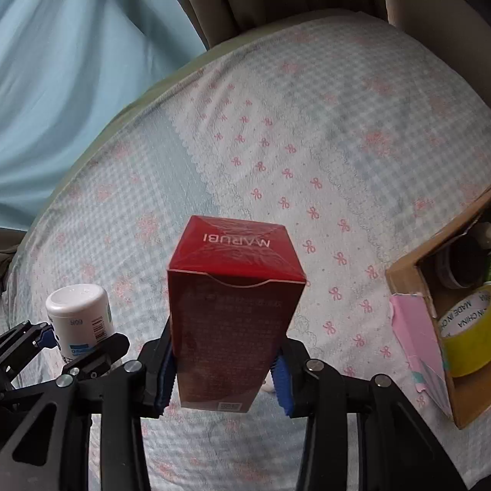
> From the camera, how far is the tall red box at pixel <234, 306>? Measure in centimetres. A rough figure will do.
~7 cm.
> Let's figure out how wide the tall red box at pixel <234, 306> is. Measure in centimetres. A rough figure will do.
~4 cm.
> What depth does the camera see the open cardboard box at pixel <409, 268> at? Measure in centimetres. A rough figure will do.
~14 cm.
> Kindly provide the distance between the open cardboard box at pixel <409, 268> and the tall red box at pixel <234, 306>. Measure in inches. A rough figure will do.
~6 in.
